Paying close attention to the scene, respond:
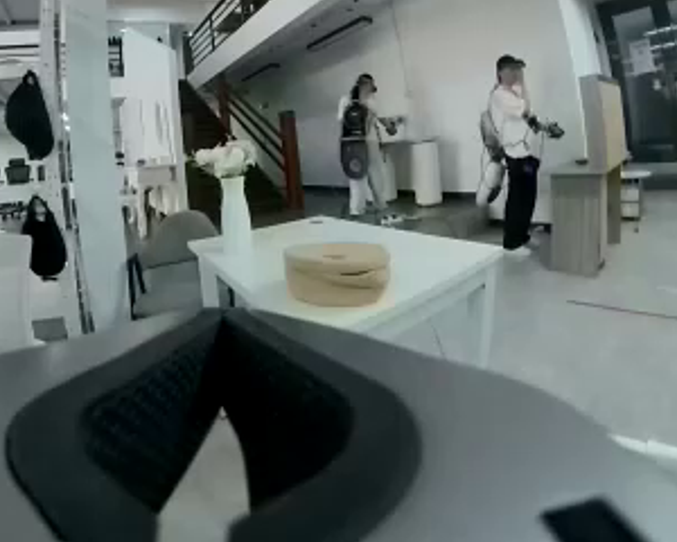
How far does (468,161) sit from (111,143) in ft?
11.573

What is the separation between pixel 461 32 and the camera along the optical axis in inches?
122.45

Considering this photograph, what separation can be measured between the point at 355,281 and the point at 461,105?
11.676ft

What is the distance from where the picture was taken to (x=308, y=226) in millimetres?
1339

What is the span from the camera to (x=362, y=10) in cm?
355.1

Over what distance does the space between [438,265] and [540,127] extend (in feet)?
8.028

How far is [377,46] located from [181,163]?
9.657ft

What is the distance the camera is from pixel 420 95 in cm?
374.7

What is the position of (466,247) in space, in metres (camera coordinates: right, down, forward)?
(0.341, -0.051, 0.959)

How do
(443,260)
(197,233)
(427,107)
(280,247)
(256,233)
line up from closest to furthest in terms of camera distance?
(443,260), (280,247), (256,233), (197,233), (427,107)

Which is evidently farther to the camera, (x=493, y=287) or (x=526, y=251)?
(x=526, y=251)

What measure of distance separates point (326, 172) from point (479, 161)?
2430 millimetres

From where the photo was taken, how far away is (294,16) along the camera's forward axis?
318.0 cm

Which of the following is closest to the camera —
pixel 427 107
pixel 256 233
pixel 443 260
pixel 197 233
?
pixel 443 260

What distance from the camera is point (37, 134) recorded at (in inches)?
27.39

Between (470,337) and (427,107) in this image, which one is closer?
(470,337)

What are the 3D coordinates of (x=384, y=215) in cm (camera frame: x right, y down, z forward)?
(48.1, -54.7, 359.9)

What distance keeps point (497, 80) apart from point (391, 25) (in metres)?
1.857

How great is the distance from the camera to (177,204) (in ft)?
10.758

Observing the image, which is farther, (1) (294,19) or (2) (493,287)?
(1) (294,19)

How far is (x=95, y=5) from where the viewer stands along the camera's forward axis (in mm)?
957

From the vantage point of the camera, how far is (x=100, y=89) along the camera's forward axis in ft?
3.660

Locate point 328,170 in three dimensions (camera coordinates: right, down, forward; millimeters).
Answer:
(-115, -1534, 5240)
